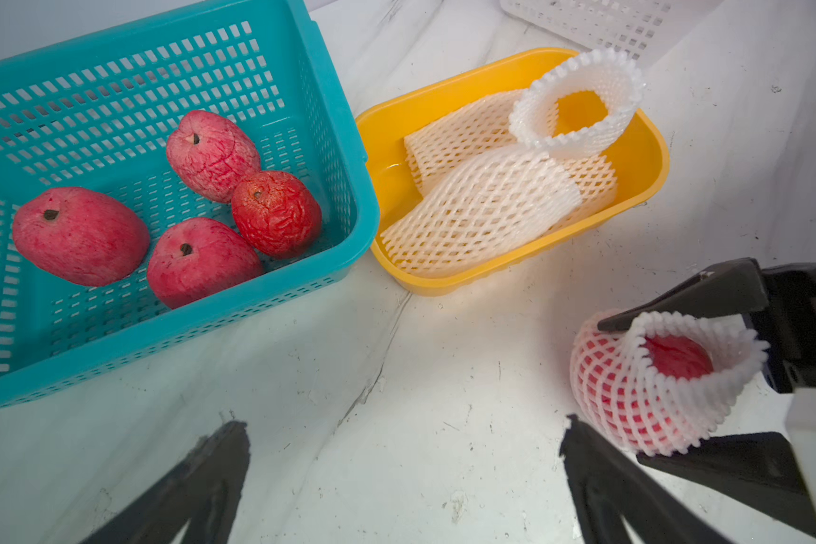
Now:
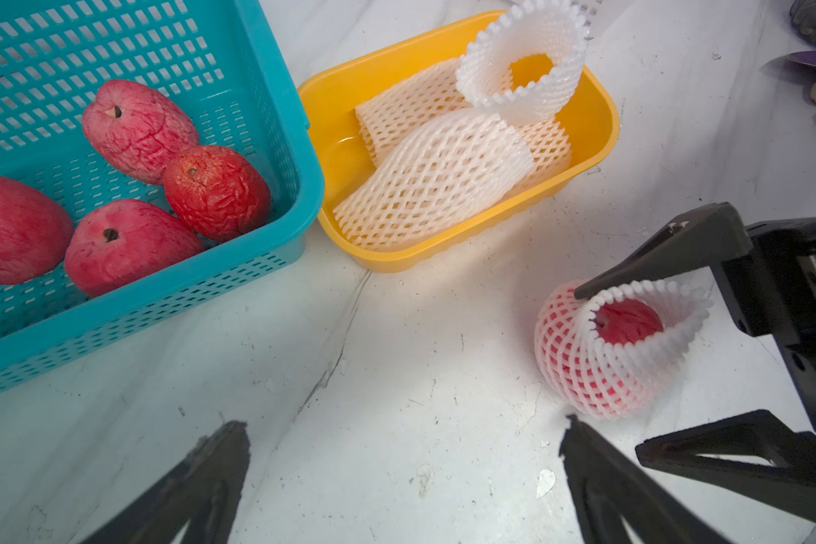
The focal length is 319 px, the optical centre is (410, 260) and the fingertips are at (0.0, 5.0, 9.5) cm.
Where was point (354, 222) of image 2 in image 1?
[400, 247]
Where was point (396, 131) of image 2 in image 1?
[443, 161]
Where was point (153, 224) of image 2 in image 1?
[221, 240]
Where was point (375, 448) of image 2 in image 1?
[409, 468]
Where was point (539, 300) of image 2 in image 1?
[576, 330]
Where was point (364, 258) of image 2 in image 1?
[408, 281]
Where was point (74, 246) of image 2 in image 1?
[155, 258]
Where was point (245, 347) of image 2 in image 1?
[292, 358]
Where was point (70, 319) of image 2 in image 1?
[150, 328]
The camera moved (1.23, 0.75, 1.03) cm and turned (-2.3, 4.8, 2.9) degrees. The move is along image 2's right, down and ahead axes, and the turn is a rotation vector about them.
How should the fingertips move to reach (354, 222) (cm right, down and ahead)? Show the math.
Match in image 1: (400, 247)
Lens distortion: small
Without the rotation = (400, 247) rotated by (2.3, -4.8, -2.9) degrees = (372, 235)
Shift in x = 372 - 354 = 18 px
Pixels from centre = 372 - 410 = -38 px
Depth = (focal length · move right - pixels from centre · move ahead) / shift = (319 · 1.23 - (-38) · 1.03) / 18 = (392.37 - (-39.14)) / 18 = 431.51 / 18 = 24.0 cm
Right of the camera = (x - centre x) · depth / focal length = (354 - 410) · 24.0 / 319 = -4.2 cm
Down from the camera = (y - centre y) · depth / focal length = (222 - 260) · 24.0 / 319 = -2.9 cm
Offset = (right, down, depth) - fingertips = (-4.2, -2.9, 24.0) - (0.0, 5.0, 9.5) = (-4.2, -7.9, 14.5) cm
Between the fingers? no
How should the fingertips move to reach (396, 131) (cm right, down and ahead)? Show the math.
Match in image 1: (443, 161)
Lens distortion: small, but non-square pixels can throw off triangulation
Depth ≈ 26.5 cm
Right of the camera ≈ -1.2 cm
Down from the camera ≈ -10.0 cm
Offset = (right, down, depth) - fingertips = (-1.2, -10.0, 26.5) - (0.0, 5.0, 9.5) = (-1.2, -15.0, 17.0) cm
Between the fingers? no
